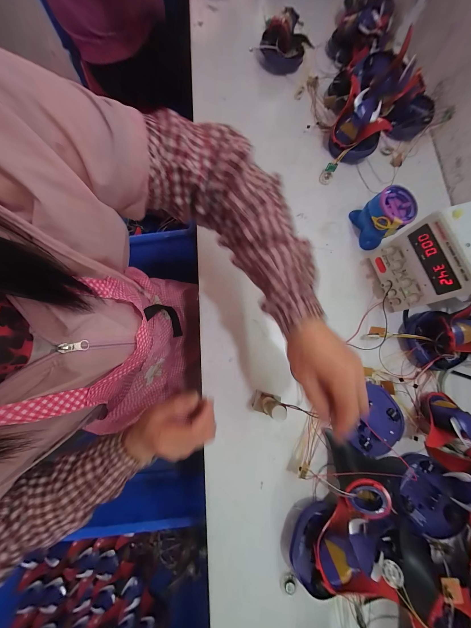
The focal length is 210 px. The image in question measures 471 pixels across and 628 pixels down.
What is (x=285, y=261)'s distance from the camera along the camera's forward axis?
22.1cm

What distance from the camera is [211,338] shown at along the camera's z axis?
1.305 ft

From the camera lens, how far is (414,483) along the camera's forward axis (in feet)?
1.181

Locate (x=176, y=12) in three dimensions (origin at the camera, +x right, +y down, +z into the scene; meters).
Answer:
(-0.144, -0.737, 0.519)

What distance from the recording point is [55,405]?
20.3cm

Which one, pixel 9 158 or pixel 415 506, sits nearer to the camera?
pixel 9 158

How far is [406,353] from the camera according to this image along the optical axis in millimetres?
412

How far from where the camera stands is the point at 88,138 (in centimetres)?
16.8

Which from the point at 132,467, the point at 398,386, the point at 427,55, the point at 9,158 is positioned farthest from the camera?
the point at 427,55

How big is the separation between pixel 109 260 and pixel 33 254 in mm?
68

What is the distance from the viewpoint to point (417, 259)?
35.7 centimetres

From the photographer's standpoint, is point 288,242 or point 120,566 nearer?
point 288,242

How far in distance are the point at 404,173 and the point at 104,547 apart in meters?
1.230

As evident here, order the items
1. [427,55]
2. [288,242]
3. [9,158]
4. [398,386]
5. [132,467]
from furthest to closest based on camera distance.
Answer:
[427,55]
[398,386]
[132,467]
[288,242]
[9,158]

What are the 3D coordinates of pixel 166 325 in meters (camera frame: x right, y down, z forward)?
(-0.159, 0.027, 0.491)

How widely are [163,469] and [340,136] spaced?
3.371 ft

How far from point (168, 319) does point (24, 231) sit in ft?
1.194

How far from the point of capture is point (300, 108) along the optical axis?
0.510 m

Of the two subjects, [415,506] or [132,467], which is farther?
[415,506]

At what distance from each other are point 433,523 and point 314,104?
0.878m

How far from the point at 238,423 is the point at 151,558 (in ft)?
1.959

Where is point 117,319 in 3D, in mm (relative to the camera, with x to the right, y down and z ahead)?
(-143, 7, 257)

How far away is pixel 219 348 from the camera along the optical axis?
396mm
